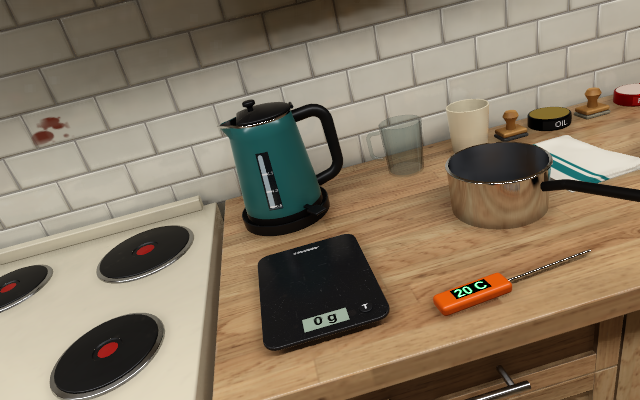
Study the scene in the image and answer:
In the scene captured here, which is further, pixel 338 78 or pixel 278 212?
pixel 338 78

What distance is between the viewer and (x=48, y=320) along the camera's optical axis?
2.409 ft

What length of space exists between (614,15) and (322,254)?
91.7cm

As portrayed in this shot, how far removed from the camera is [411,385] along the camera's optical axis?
1.957 ft

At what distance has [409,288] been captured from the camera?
2.003 feet

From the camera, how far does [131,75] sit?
89.3 cm

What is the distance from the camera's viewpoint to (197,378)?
21.56 inches

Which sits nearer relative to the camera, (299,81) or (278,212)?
(278,212)

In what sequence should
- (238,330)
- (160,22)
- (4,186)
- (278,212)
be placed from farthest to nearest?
1. (4,186)
2. (160,22)
3. (278,212)
4. (238,330)

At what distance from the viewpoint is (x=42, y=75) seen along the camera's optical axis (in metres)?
0.868

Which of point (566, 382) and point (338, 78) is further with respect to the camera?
point (338, 78)

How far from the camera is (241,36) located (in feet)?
2.946

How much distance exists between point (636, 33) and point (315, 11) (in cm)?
78.4

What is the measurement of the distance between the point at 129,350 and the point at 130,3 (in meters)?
0.644

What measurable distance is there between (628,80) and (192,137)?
1.081 meters

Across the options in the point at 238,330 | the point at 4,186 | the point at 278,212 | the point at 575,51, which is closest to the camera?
the point at 238,330

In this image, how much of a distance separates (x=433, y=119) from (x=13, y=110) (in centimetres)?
91.3

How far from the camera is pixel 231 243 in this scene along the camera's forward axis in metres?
0.836

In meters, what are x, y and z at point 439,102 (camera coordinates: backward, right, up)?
(-1.031, 0.284, 0.232)

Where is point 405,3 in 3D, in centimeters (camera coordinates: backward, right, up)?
(-92.8, 18.3, 42.1)

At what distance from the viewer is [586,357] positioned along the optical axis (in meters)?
0.623

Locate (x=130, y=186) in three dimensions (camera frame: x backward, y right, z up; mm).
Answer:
(-988, -432, 31)

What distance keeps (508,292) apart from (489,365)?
0.124 m
